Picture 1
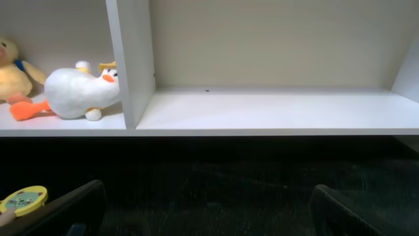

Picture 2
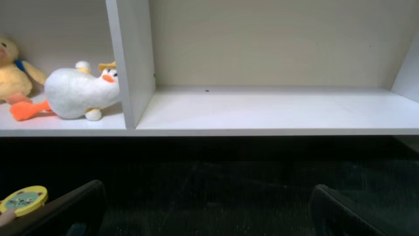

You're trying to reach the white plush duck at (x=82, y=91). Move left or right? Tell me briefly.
That's left.

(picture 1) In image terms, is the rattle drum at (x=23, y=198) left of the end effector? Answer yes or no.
Yes.

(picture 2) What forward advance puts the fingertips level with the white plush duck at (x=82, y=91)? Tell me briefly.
The white plush duck at (x=82, y=91): 0.213 metres.

